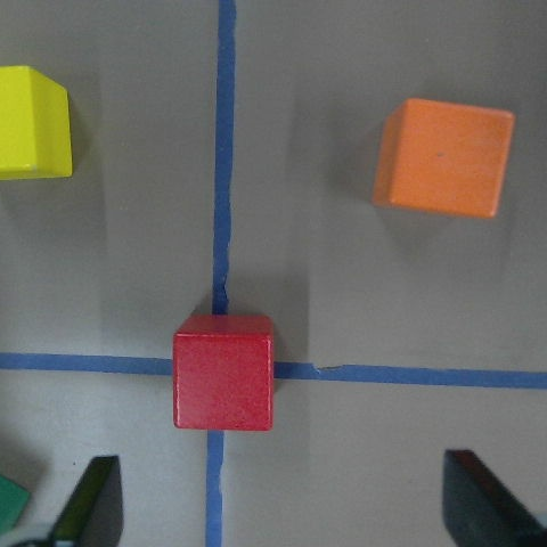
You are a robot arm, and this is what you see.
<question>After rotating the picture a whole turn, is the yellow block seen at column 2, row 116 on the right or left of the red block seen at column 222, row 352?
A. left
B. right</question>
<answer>A</answer>
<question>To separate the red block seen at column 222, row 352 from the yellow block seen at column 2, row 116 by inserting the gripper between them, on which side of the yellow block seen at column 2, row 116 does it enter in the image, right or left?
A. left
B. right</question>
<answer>B</answer>
